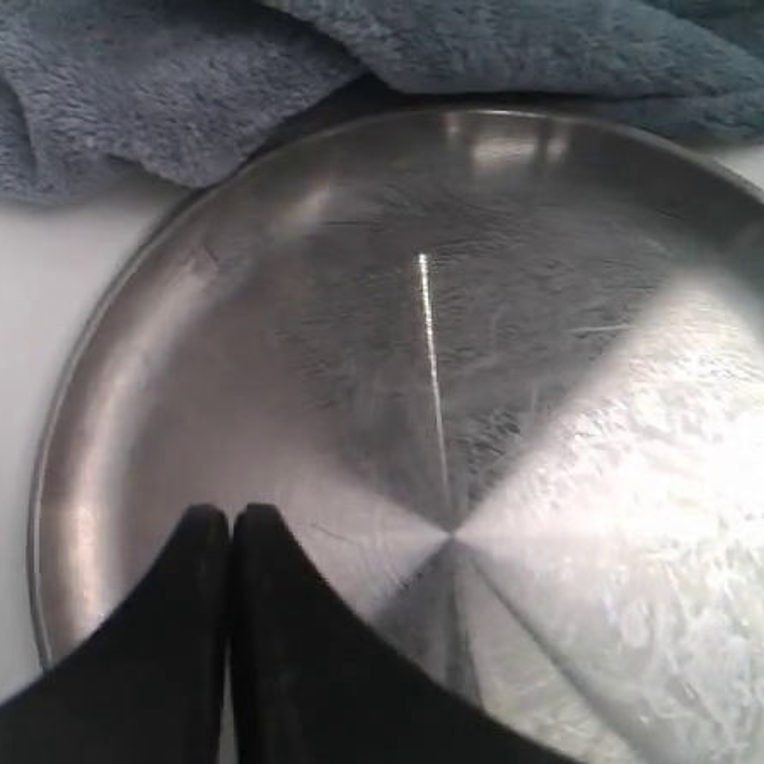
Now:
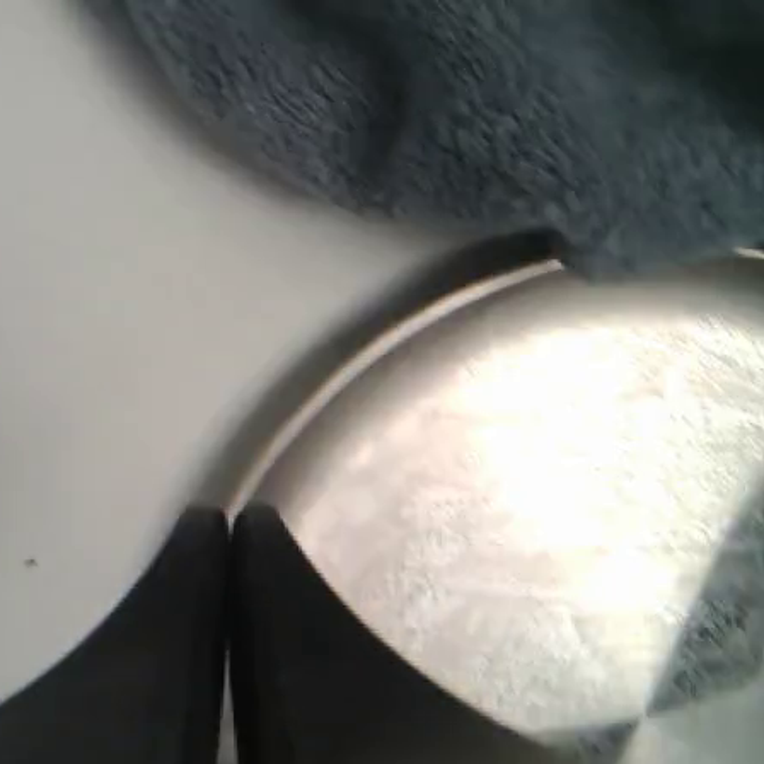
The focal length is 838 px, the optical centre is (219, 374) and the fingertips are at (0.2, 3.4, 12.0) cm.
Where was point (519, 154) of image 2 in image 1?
[58, 114]
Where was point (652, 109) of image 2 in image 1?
[151, 51]
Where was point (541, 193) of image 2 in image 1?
[80, 133]
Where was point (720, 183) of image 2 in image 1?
[208, 77]
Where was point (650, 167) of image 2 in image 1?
[146, 87]
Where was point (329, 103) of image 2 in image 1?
out of view
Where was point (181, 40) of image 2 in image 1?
out of view
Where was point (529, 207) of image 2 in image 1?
[81, 144]
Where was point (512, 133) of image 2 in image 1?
[49, 103]
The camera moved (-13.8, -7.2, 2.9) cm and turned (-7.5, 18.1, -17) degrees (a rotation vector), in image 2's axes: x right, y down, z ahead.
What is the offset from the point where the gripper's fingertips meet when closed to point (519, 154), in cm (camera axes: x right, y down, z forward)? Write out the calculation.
Same point in image 1: (58, 114)
Lens distortion: small
Without the rotation = (58, 114) rotated by (7.5, -18.1, 17) degrees = (-139, -133)
Shift in x = -139 - 519 = -658 px
Pixels from centre = -139 - 219 = -358 px
Depth = (focal length * move right - pixels from centre * move ahead) / shift = (838 * (-13.8) - (-358) * 2.9) / (-658) = (-11564.4 - (-1038.2)) / (-658) = -10526.2 / (-658) = 16.0 cm
Right of the camera = (x - centre x) * depth / focal length = (519 - 219) * 16.0 / 838 = 5.7 cm
Down from the camera = (y - centre y) * depth / focal length = (154 - 374) * 16.0 / 838 = -4.2 cm
Offset = (right, down, depth) - fingertips = (5.7, -4.2, 16.0) - (0.2, 3.4, 12.0) = (5.5, -7.6, 4.0) cm
Between the fingers? no
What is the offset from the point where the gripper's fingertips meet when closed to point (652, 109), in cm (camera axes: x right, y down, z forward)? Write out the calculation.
Same point in image 1: (151, 51)
Lens distortion: small
Without the rotation = (151, 51) rotated by (7.5, -18.1, 17) degrees = (-10, -156)
Shift in x = -10 - 652 = -662 px
Pixels from centre = -10 - 219 = -229 px
Depth = (focal length * move right - pixels from centre * move ahead) / shift = (838 * (-13.8) - (-229) * 2.9) / (-662) = (-11564.4 - (-664.1)) / (-662) = -10900.3 / (-662) = 16.5 cm
Right of the camera: about 8.4 cm
Down from the camera: about -5.1 cm
Offset = (right, down, depth) - fingertips = (8.4, -5.1, 16.5) - (0.2, 3.4, 12.0) = (8.2, -8.5, 4.5) cm
Between the fingers? no
